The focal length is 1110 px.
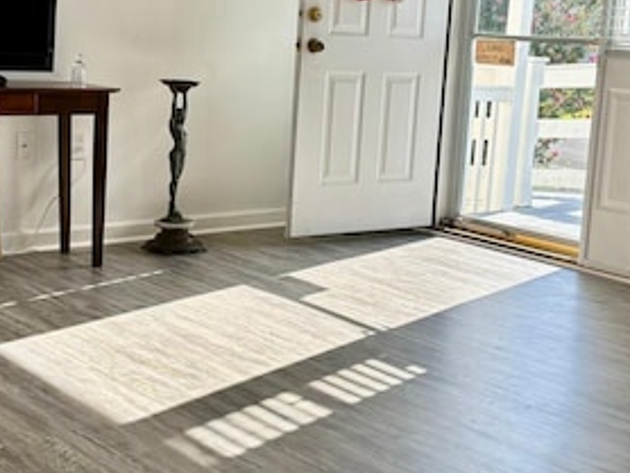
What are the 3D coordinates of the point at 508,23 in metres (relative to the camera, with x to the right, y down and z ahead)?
(1.03, -1.14, 5.87)

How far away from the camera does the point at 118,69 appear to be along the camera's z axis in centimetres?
508

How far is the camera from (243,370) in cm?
350

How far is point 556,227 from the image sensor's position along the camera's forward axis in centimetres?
600

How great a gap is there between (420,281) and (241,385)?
1.64m

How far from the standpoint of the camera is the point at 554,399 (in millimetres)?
3420

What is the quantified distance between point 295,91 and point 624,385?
90.7 inches

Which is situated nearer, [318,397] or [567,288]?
[318,397]

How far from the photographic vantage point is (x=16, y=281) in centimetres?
436

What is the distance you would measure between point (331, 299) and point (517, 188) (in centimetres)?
238

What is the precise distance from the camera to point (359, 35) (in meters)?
5.41

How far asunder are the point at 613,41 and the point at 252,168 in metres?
1.91

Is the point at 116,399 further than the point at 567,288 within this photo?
No

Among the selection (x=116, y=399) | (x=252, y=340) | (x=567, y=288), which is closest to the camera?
(x=116, y=399)

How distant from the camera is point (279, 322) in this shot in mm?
4049

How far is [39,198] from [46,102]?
731 mm

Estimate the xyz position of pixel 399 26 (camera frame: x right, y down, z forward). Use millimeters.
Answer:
(430, -1067, 5545)

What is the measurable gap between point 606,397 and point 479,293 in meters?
1.25

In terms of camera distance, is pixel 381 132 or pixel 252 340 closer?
pixel 252 340

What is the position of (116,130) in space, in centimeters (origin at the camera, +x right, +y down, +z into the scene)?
(-93, -50, 515)

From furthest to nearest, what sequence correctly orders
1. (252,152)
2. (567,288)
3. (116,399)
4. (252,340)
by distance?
(252,152)
(567,288)
(252,340)
(116,399)

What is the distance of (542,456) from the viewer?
2971mm

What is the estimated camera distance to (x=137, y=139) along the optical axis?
5.24 m
